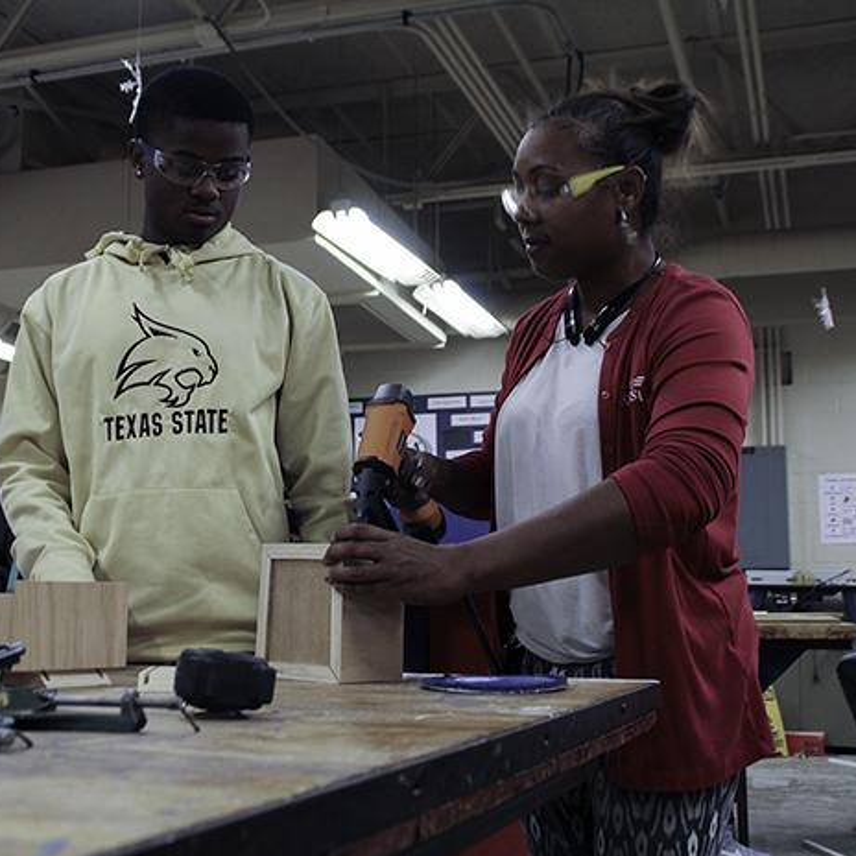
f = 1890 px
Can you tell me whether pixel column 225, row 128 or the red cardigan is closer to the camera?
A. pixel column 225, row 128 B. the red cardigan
B
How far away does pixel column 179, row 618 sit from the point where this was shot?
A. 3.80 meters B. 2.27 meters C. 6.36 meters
B
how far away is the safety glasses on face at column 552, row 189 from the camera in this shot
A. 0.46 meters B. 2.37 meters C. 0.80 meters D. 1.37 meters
B
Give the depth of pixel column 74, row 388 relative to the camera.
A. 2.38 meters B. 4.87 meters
A
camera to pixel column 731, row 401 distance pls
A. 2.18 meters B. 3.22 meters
A
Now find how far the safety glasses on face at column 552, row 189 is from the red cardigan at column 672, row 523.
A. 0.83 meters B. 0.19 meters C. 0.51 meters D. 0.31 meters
C
